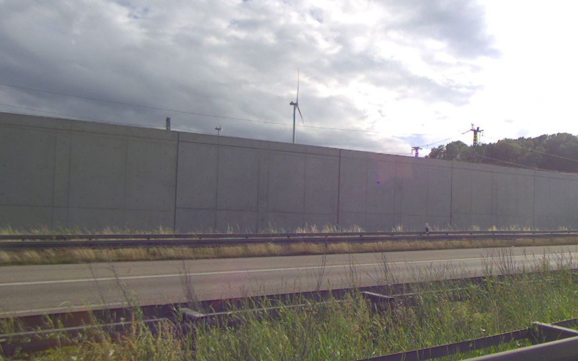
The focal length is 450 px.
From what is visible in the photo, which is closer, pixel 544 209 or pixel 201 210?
pixel 201 210

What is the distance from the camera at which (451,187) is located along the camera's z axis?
3315 centimetres

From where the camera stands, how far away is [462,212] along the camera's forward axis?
33540 millimetres

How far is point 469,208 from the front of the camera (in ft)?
111

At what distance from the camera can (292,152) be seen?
89.7 feet

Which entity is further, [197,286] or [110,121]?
[110,121]

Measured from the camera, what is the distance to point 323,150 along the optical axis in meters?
28.3

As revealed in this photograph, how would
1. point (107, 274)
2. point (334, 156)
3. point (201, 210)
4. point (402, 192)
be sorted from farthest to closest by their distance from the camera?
point (402, 192) → point (334, 156) → point (201, 210) → point (107, 274)

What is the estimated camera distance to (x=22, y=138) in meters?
21.5

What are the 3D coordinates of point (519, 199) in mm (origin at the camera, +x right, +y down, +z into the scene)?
(19494, 1517, 36527)

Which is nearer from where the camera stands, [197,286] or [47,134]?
[197,286]

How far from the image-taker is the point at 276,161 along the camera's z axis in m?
26.8

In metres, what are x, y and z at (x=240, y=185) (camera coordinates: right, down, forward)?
(-2.64, 0.30, 25.78)

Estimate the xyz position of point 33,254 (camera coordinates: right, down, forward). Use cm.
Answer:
(-847, 239, 1588)

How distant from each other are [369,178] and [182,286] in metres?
21.6

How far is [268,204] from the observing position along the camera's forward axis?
26498 millimetres

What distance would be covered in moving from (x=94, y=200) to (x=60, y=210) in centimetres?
144

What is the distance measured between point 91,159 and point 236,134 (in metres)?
7.36

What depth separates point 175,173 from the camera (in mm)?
24272

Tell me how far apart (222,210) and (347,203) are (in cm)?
824

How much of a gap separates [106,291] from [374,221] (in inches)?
884

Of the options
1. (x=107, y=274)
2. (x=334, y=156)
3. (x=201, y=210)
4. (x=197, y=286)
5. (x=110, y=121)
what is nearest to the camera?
(x=197, y=286)

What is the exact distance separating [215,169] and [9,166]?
9132 mm
